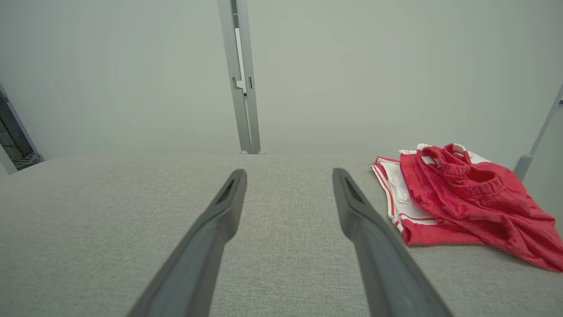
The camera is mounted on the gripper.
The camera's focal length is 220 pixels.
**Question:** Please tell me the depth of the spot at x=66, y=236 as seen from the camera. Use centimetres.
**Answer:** 28.2 centimetres

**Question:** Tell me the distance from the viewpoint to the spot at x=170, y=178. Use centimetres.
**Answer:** 40.1 centimetres

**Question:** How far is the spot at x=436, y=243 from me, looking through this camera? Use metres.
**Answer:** 0.247 metres

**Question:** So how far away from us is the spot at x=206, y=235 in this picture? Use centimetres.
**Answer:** 7.2 centimetres

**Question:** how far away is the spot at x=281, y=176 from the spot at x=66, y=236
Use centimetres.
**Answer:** 32.2 centimetres

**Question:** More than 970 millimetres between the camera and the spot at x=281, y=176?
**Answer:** no

